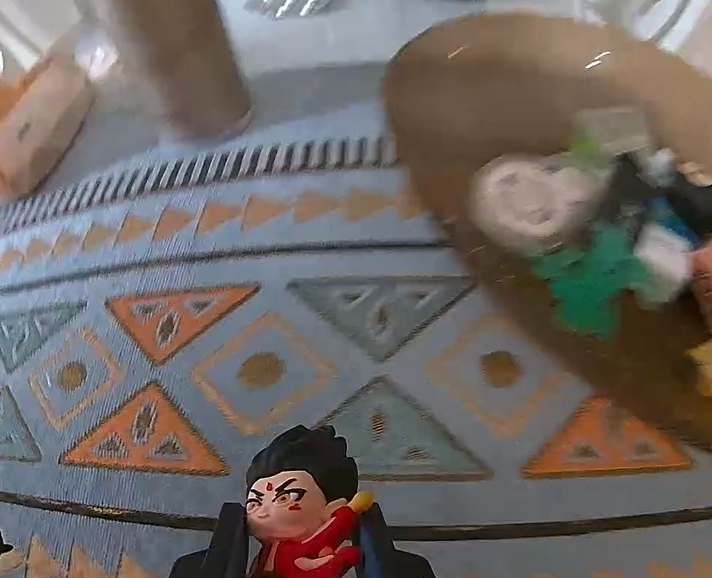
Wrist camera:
[INFO] closest between the point at (88, 327) and the point at (480, 531): the point at (480, 531)
[INFO] measured distance the point at (480, 531) to the point at (159, 386): 14.6 centimetres
[INFO] depth of the point at (328, 35): 37.5 centimetres
[INFO] the point at (159, 386) vs the point at (99, 259) farther: the point at (99, 259)
[INFO] more remote of the point at (137, 93) and the point at (139, 38): the point at (137, 93)
